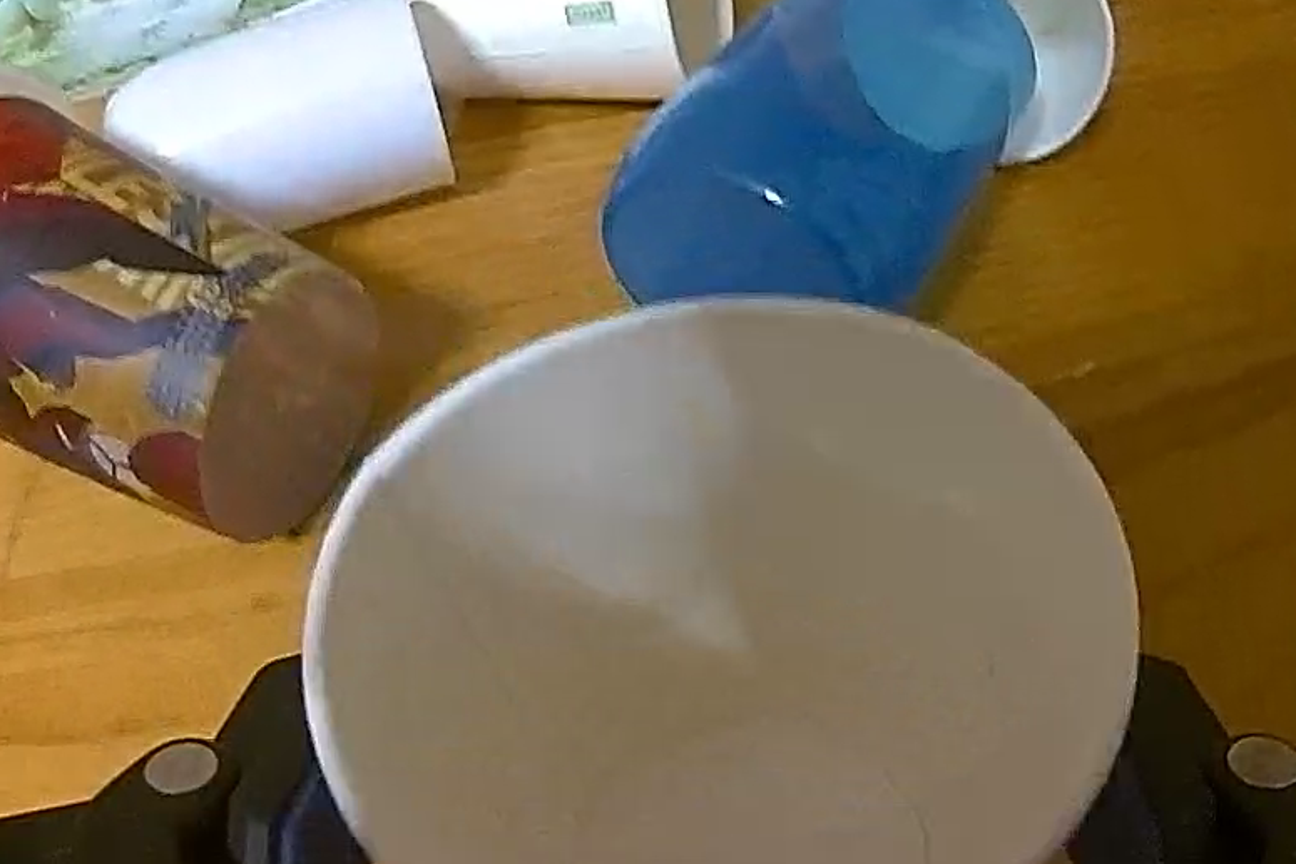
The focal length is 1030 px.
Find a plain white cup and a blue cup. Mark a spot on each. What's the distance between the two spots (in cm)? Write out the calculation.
Plain white cup: at (719, 639), depth ≈ 8.8 cm
Blue cup: at (831, 149), depth ≈ 19.7 cm
Difference in the image plane ≈ 6.3 cm
Depth difference = 19.7 - 8.8 = 10.9 cm
Distance = √(difference in the image plane² + depth difference²) = √(6.3² + 10.9²) = 12.6 cm
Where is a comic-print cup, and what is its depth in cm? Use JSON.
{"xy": [22, 276], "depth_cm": 15.9}
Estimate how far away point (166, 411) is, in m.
0.154
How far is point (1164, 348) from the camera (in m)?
0.214
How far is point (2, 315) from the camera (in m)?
0.158
